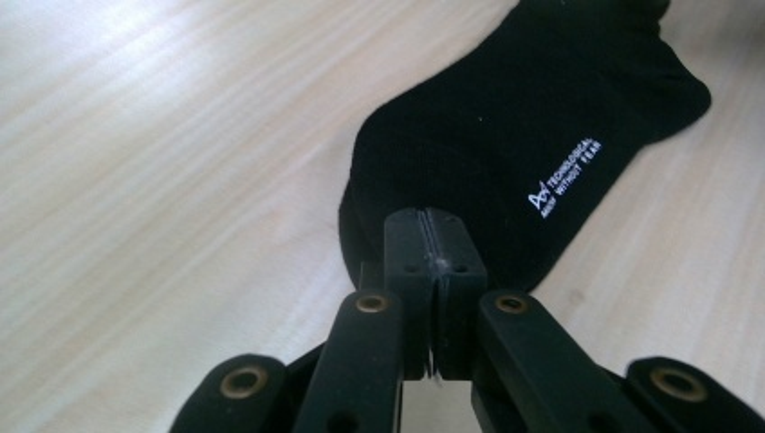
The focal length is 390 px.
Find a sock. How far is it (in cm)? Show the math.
Pixel: (502, 147)
Opposite edges: (453, 66), (577, 230)
Size in the image = √((577 − 453)² + (230 − 66)²) = 206 px
Actual size ≈ 9.3 cm
Depth = focal length × actual size ÷ size in the image = 390 × 9.3 ÷ 206 = 17.6 cm
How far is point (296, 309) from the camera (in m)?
0.137
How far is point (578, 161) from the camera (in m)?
0.164
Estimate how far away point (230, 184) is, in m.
0.153
